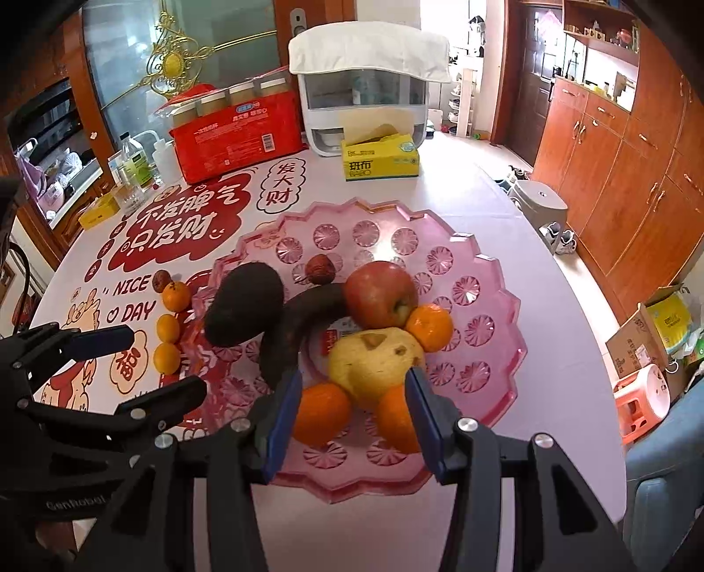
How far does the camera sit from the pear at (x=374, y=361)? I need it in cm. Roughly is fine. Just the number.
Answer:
17
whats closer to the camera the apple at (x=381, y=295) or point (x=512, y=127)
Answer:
apple at (x=381, y=295)
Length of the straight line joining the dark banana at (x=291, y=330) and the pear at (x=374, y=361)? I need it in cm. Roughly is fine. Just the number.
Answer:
9
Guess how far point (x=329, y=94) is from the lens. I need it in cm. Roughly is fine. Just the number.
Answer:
39
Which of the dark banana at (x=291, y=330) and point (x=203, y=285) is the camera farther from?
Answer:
point (x=203, y=285)
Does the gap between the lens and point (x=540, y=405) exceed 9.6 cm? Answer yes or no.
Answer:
yes
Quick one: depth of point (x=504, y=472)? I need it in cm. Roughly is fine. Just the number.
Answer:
6
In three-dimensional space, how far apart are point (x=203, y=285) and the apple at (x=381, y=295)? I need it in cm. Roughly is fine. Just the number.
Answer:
24
